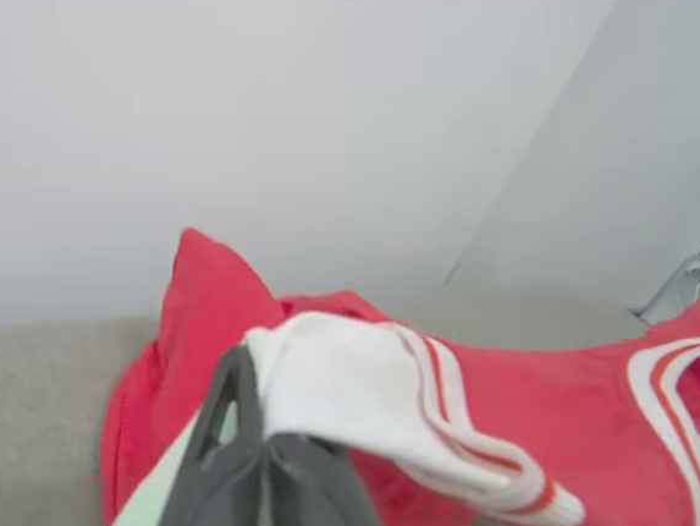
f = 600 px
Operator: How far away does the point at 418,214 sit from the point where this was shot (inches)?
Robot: 27.7
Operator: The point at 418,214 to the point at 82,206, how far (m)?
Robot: 0.376
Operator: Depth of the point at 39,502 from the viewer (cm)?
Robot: 22.9
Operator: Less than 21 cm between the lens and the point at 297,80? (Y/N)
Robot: N
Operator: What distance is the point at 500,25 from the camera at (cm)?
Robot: 60.0
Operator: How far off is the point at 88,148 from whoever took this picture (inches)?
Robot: 17.4
